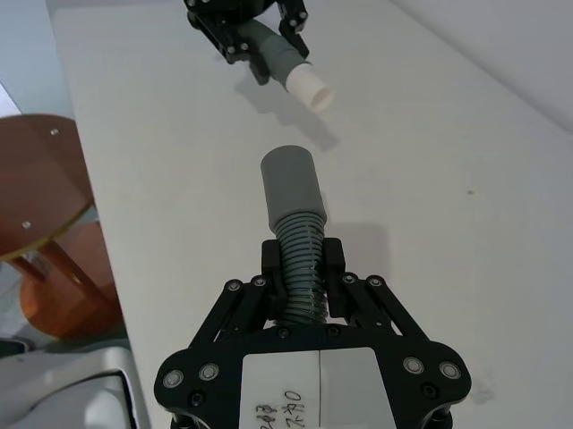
viewer distance to the point at (522,332) (mm):
242
camera-to-point at (122,259) distance (mm):
348
depth at the point at (474,111) (mm):
338
3D distance between the point at (346,184) and the point at (122,259) (mm):
232
